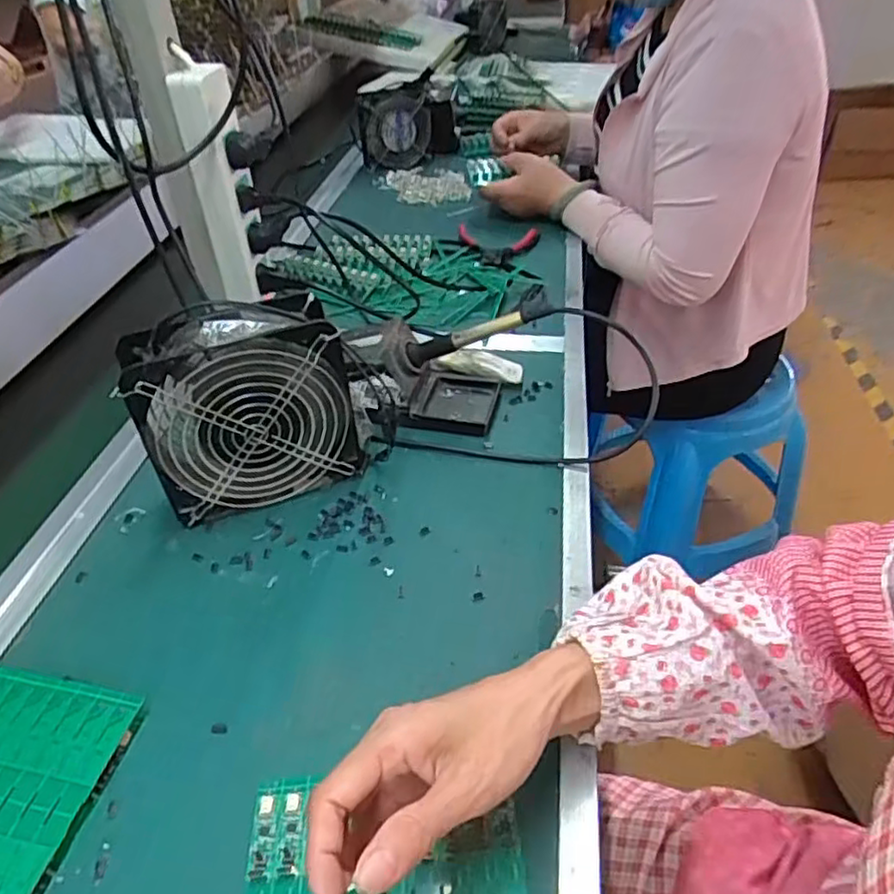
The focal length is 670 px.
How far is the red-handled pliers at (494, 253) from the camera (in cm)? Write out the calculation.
Edge pixels: (458, 236), (539, 240)
Real size parallel to the image plane ~ 10.7 cm
Size in the image = sqrt((539 - 458)**2 + (240 - 236)**2) = 81 px
Depth = focal length * real size / size in the image = 670 * 10.7 / 81 = 88.5 cm
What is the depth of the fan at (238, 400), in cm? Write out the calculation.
Edge pixels: (114, 395), (339, 336)
Real size parallel to the image plane ~ 17.8 cm
Size in the image = sqrt((339 - 114)**2 + (395 - 336)**2) = 233 px
Depth = focal length * real size / size in the image = 670 * 17.8 / 233 = 51.2 cm
